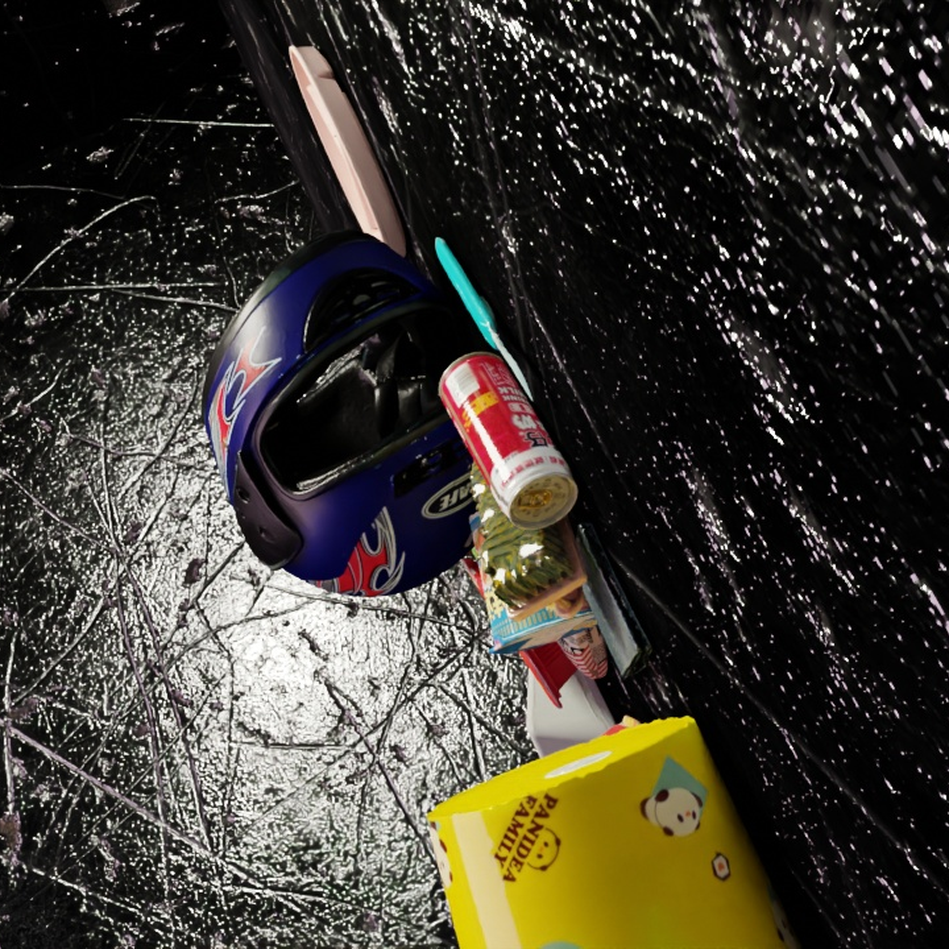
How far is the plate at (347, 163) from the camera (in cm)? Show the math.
Opposite edges: (306, 45), (399, 253)
True span across the view ≈ 22.2 cm
Span in pixels = √((399 − 306)² + (253 − 45)²) = 228 px
Focal length ≈ 1210 px
Distance from the camera = focal length × true span / span in pixels = 1210 × 22.2 / 228 = 117.8 cm
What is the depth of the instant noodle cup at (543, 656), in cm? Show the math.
Opposite edges: (463, 561), (561, 701)
True span across the view ≈ 18.6 cm
Span in pixels = √((561 − 463)² + (701 − 561)²) = 171 px
Distance from the camera = focal length × true span / span in pixels = 1210 × 18.6 / 171 = 131.6 cm
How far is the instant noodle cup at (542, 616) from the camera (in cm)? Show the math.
Opposite edges: (483, 603), (587, 576)
True span across the view ≈ 8.5 cm
Span in pixels = √((587 − 483)² + (603 − 576)²) = 107 px
Distance from the camera = focal length × true span / span in pixels = 1210 × 8.5 / 107 = 96.1 cm
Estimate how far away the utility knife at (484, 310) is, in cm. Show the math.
Opposite edges: (436, 238), (532, 399)
True span across the view ≈ 12.7 cm
Span in pixels = √((532 − 436)² + (399 − 238)²) = 187 px
Distance from the camera = focal length × true span / span in pixels = 1210 × 12.7 / 187 = 82.2 cm
